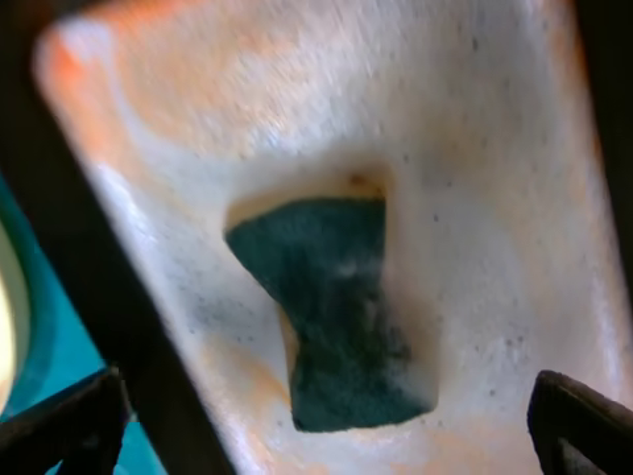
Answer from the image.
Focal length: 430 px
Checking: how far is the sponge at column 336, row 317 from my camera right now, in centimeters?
14.7cm, roughly.
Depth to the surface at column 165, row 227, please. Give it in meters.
Around 0.168m.
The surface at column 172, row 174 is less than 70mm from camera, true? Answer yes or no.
No
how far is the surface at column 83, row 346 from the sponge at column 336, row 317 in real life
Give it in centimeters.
12.6cm or so.
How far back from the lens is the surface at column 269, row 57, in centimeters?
About 14.5cm.
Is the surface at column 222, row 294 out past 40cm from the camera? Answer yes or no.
No
